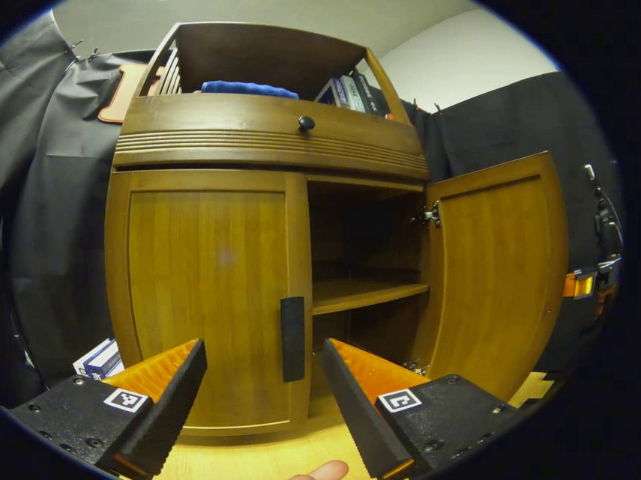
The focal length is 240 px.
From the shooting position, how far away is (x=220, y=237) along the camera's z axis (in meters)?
0.261

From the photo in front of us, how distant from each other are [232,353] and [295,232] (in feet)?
0.635

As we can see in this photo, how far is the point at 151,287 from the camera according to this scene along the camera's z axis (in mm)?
220

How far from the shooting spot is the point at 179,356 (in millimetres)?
105

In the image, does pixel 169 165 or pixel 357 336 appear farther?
pixel 357 336

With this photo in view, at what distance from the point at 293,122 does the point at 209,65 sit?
1.766ft

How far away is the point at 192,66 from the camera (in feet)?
1.582

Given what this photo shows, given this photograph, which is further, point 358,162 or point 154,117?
point 358,162

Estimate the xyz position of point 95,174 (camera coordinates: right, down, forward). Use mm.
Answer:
(-598, -208, 412)

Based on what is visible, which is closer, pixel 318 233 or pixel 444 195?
pixel 444 195

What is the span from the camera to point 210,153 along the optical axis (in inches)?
10.40

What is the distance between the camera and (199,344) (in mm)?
127

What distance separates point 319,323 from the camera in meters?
0.742

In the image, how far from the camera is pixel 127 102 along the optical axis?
46.3 centimetres

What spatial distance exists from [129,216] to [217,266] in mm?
131

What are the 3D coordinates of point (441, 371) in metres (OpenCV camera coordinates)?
(0.275, 0.304, 0.382)

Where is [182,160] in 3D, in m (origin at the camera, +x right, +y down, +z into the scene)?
(-0.167, -0.115, 0.247)

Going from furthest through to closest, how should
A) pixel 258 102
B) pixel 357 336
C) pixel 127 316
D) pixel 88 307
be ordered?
1. pixel 357 336
2. pixel 88 307
3. pixel 258 102
4. pixel 127 316

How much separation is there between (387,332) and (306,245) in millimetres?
430

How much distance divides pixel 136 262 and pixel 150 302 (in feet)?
0.186

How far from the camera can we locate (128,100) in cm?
46.3

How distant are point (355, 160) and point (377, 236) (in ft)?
1.000

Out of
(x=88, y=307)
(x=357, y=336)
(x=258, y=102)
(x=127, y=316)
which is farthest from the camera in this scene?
(x=357, y=336)
